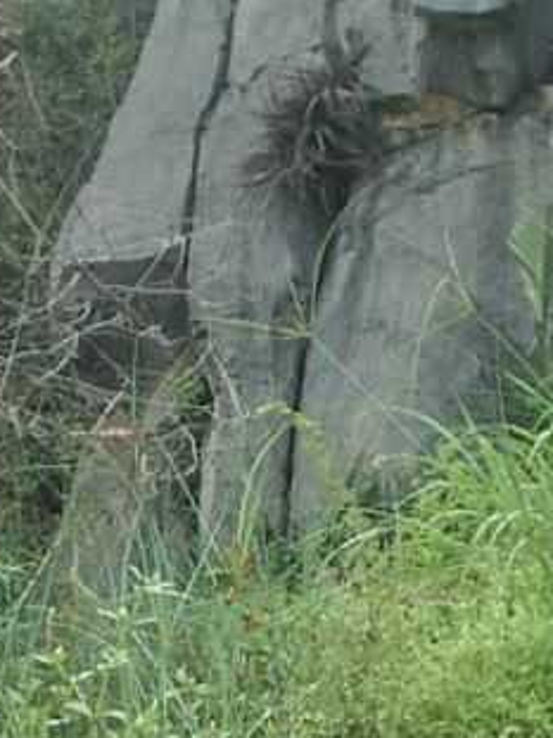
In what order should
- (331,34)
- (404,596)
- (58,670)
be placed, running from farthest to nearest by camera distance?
(331,34)
(404,596)
(58,670)

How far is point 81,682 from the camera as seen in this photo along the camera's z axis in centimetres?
540

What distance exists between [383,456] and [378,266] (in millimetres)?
1517

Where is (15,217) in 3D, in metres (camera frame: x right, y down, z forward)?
(-1.20, -0.69, 10.93)

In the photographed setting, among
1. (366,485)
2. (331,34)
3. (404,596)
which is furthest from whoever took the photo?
(331,34)

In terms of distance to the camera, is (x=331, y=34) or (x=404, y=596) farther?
(x=331, y=34)

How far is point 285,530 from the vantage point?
9280 mm

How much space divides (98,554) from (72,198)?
17.0 ft

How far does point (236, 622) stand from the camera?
5588mm

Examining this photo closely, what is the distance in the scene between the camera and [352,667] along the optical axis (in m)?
5.91

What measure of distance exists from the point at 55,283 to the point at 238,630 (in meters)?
3.47

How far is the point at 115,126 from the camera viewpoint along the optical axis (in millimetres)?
10846

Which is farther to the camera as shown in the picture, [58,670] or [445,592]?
[445,592]

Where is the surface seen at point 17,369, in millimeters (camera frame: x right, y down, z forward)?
(-766, -1, 7045)

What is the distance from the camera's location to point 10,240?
35.8 feet

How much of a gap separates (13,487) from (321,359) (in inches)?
103

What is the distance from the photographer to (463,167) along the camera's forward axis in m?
9.65

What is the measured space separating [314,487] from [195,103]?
233 cm

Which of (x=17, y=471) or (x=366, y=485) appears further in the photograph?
(x=366, y=485)

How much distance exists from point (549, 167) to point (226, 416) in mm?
1618

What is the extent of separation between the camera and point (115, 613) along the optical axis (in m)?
5.27

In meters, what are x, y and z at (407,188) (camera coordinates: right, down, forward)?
(0.53, -0.73, 9.76)

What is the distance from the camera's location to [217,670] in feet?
18.0
